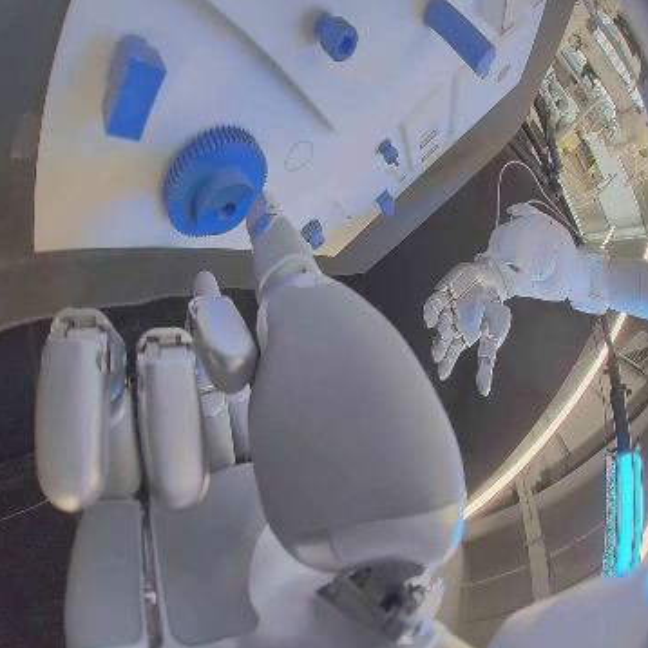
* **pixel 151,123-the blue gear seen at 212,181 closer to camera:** pixel 151,123
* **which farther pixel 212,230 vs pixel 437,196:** pixel 437,196
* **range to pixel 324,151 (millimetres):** 164
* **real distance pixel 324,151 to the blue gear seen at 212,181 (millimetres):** 96
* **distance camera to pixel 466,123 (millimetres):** 261
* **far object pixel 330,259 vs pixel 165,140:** pixel 330,259
